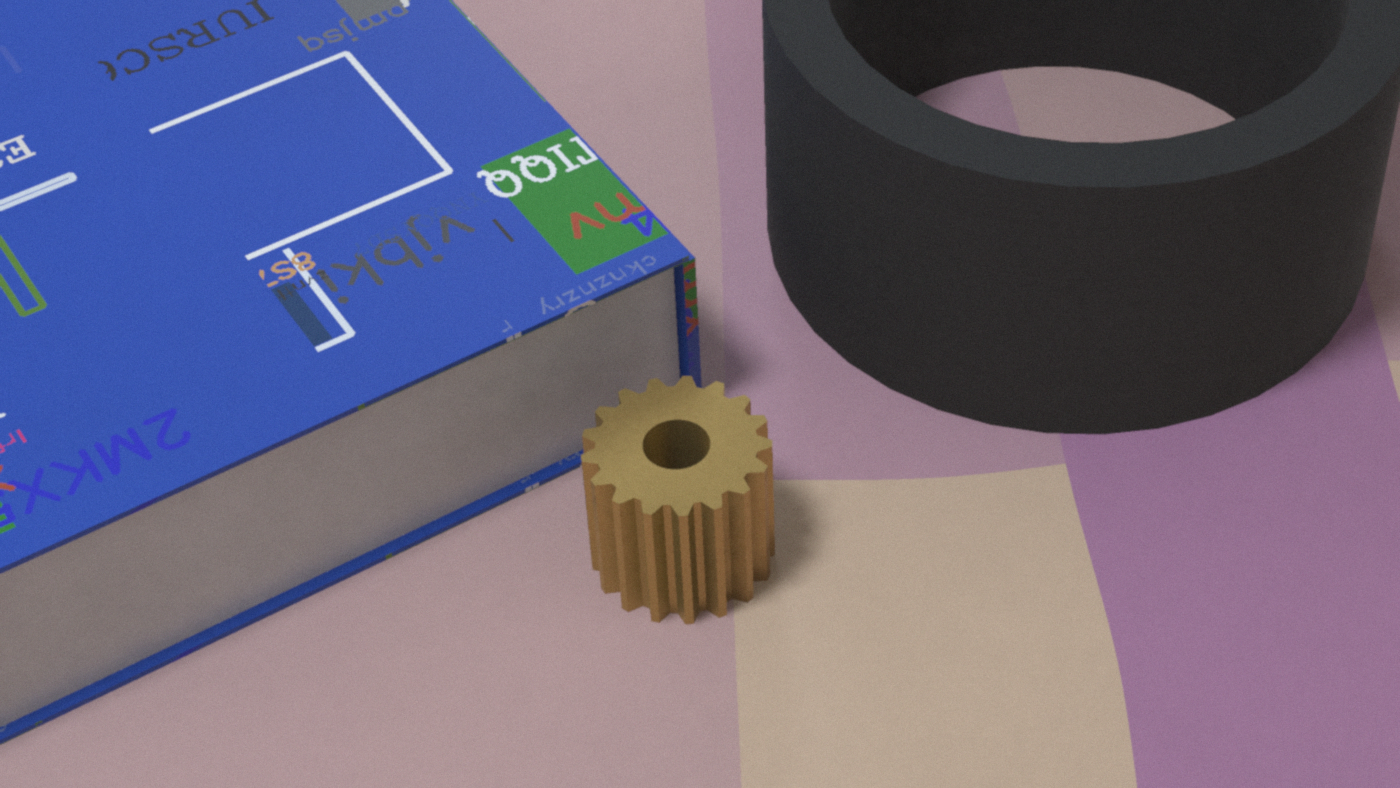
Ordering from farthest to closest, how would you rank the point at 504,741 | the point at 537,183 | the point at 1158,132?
the point at 1158,132, the point at 537,183, the point at 504,741

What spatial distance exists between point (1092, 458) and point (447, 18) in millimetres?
120

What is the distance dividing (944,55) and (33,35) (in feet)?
0.481

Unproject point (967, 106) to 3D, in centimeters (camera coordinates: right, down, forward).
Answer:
(4.4, -4.8, 43.8)

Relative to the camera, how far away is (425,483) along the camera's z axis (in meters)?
0.371

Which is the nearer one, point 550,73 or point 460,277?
point 460,277

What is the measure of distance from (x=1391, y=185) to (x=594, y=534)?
147mm

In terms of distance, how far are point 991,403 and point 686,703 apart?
67mm

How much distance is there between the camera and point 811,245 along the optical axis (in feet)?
1.281

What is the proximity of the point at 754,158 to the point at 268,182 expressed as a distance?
0.086 metres

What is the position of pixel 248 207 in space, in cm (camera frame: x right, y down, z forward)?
(-6.5, -2.7, 38.0)

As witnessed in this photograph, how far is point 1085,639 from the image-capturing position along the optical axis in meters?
0.359

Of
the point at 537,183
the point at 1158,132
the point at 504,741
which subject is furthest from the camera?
the point at 1158,132

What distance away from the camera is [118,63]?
1.325 feet

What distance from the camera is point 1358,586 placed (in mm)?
364

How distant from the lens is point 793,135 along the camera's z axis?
1.252ft

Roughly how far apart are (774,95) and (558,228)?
0.039m

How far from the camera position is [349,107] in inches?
15.53

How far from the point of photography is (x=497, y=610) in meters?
0.367

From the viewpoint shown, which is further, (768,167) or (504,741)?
(768,167)

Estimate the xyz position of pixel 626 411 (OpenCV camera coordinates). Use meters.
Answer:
(-0.010, 0.002, 0.361)

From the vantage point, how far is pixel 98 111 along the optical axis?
0.396 m

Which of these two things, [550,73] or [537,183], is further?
[550,73]
